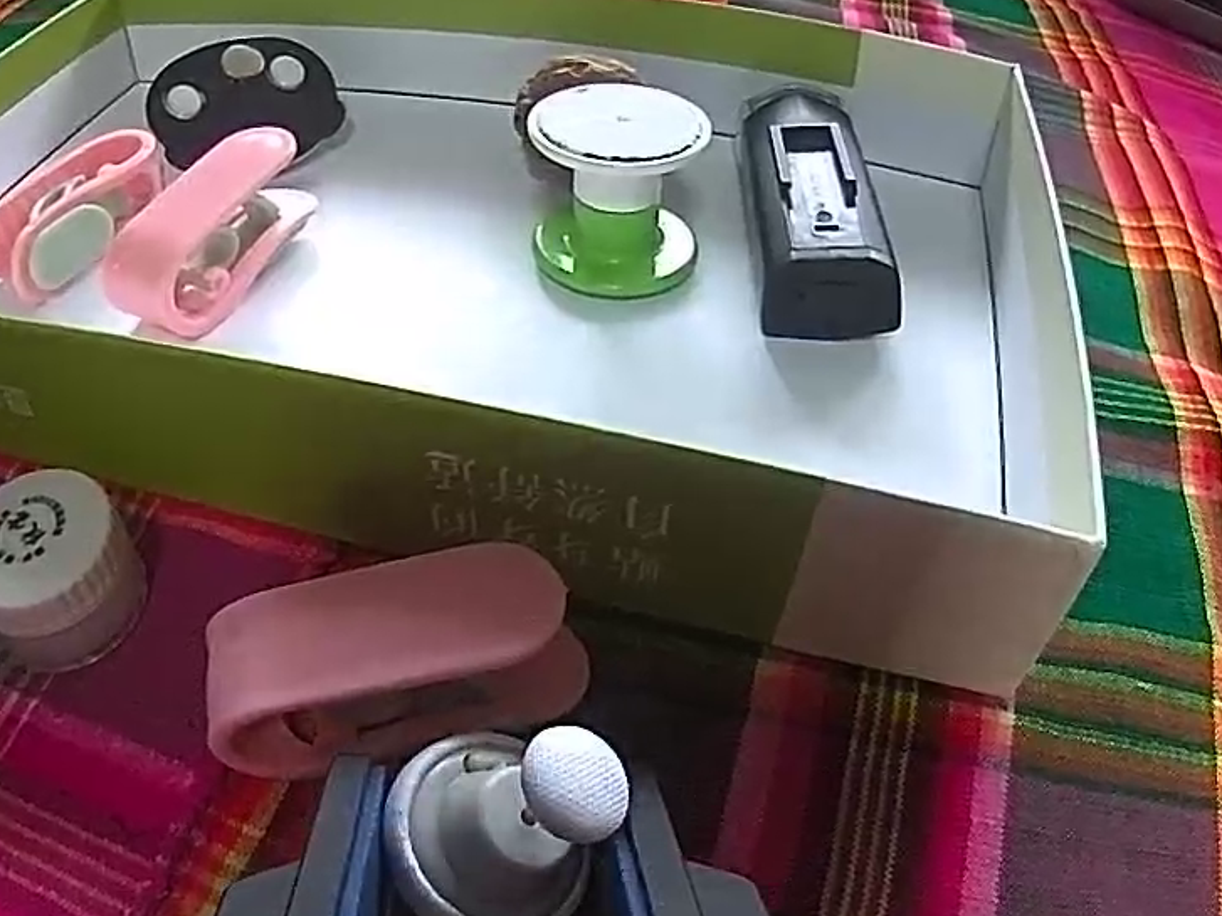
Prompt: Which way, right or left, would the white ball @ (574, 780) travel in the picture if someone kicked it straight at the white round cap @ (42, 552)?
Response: left

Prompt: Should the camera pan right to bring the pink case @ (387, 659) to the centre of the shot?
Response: no

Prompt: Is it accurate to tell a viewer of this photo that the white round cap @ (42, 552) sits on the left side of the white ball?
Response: yes

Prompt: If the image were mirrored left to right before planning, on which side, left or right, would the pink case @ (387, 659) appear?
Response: right

